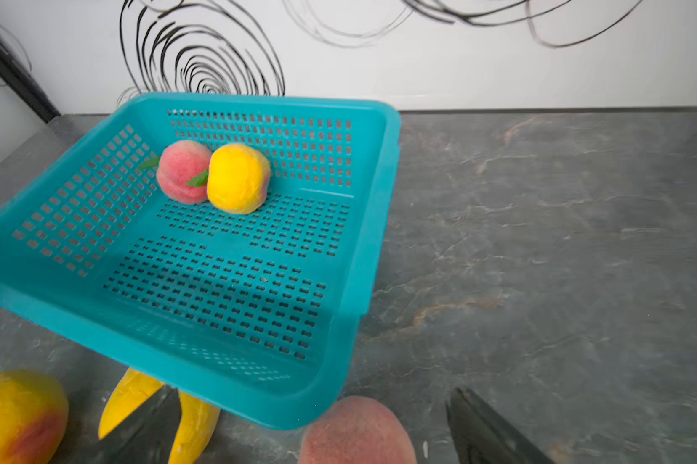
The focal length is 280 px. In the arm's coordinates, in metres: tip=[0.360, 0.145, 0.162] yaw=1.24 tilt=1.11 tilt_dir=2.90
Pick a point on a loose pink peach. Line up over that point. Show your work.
Loose pink peach: at (355, 431)
Spot straight below the gripper: (344, 393)
Error right in the image ≈ 0.002 m
Error up in the image ≈ -0.014 m
Image right, in the arm's axes = (cos(yaw), sin(yaw)) = (cos(1.24), sin(1.24)) = (0.325, 0.946)
Image up, in the arm's axes = (-sin(yaw), cos(yaw)) = (-0.946, 0.325)
Move = error right × image right + error up × image up = 0.002 × (0.325, 0.946) + (-0.014) × (-0.946, 0.325) = (0.014, -0.003) m
New position = tip + move = (0.360, 0.145) + (0.014, -0.003) = (0.374, 0.142) m
Distance to move = √(0.014² + (-0.003)²) = 0.014 m
Lined up before the move (within 0.02 m)? 0.014 < 0.02, so yes
